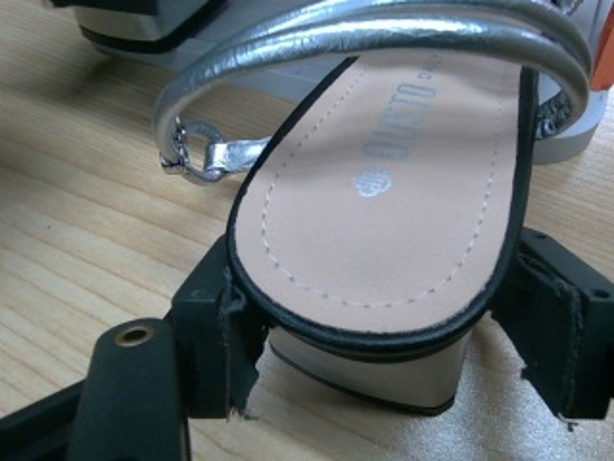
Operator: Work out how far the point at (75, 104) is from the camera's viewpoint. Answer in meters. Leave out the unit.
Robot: 0.190
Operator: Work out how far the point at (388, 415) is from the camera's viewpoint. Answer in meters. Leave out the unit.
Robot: 0.102
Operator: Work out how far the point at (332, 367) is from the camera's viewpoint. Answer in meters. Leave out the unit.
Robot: 0.093
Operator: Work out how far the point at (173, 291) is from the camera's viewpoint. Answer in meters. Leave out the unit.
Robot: 0.131
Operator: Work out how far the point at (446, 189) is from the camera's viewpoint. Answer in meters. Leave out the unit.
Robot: 0.070
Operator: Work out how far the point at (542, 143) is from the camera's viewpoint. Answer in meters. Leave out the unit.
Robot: 0.130
